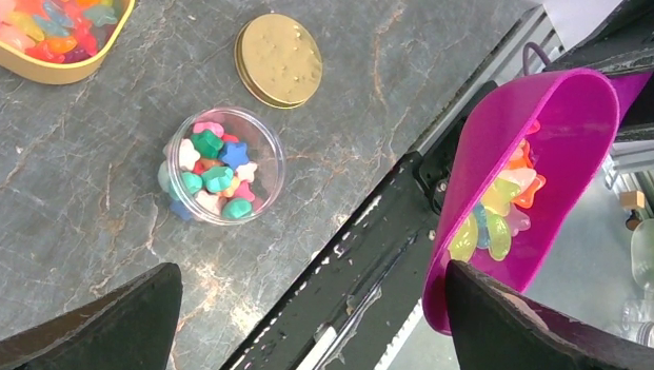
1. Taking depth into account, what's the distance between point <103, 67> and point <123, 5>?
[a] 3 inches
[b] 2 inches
b
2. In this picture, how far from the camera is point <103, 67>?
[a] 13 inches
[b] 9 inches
a
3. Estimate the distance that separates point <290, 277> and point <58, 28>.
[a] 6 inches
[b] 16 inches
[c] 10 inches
c
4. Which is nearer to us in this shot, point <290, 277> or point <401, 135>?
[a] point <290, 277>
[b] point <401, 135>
a
